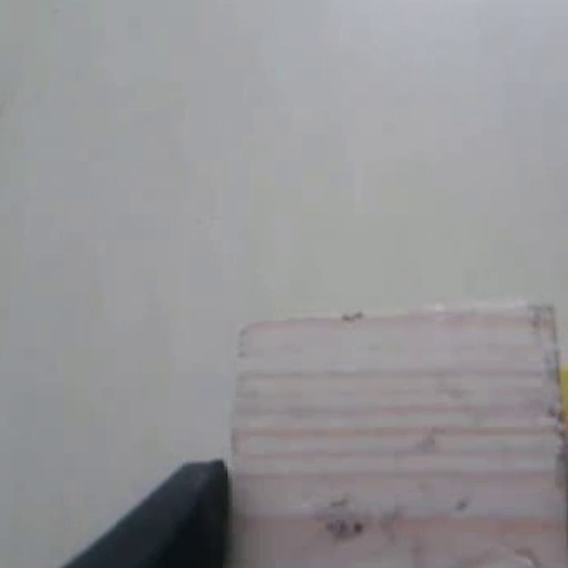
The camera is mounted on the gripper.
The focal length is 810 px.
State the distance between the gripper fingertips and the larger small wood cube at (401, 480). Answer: roughly 0.010 m
